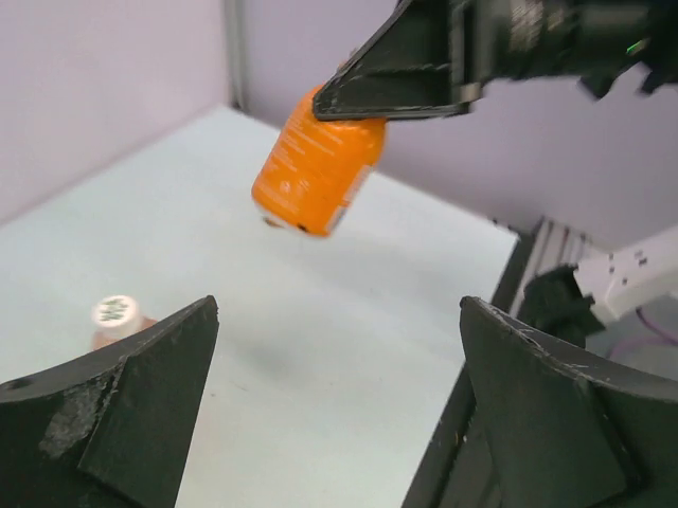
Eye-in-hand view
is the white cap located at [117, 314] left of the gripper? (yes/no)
yes
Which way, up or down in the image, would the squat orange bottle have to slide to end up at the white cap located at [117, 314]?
down
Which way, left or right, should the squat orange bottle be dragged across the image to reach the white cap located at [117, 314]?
left
